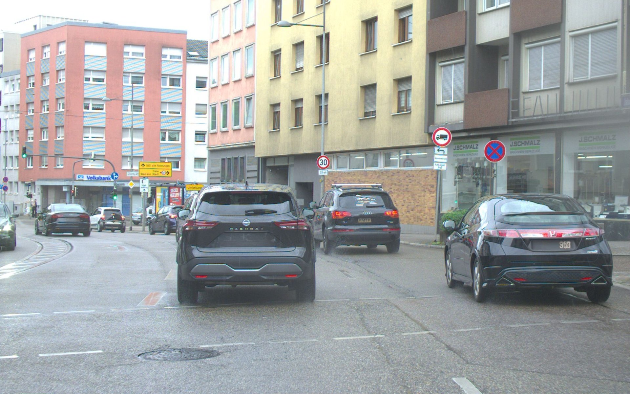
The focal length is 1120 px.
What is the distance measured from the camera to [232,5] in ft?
225

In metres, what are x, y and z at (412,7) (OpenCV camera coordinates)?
(3.91, -7.26, 44.19)

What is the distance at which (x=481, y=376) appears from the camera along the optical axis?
925 centimetres

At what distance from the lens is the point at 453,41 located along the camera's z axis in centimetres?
4043

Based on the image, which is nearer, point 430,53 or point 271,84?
point 430,53

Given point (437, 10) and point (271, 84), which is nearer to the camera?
point (437, 10)

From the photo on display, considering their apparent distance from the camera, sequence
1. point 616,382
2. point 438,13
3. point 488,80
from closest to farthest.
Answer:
point 616,382 < point 488,80 < point 438,13

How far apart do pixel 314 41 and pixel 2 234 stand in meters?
25.6

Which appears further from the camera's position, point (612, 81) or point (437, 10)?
point (437, 10)

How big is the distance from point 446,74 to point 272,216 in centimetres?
2851

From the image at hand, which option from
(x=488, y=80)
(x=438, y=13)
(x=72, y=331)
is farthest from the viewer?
(x=438, y=13)

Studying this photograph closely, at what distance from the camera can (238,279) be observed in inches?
546

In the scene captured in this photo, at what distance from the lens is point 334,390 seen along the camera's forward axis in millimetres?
8491

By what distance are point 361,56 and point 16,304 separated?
3493 centimetres

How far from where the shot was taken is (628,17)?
3102 cm

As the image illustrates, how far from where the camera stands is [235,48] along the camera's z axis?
222 feet

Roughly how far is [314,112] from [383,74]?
7.96 metres

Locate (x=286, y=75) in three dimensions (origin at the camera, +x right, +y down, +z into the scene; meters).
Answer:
(-1.39, -6.13, 59.04)

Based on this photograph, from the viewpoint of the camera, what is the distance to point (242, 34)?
66.5 m

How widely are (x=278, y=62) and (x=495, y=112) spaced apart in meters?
23.7

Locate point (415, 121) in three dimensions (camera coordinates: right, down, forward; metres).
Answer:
(3.99, -2.76, 43.73)

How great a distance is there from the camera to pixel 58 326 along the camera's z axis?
41.4 ft

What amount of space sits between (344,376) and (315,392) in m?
0.76
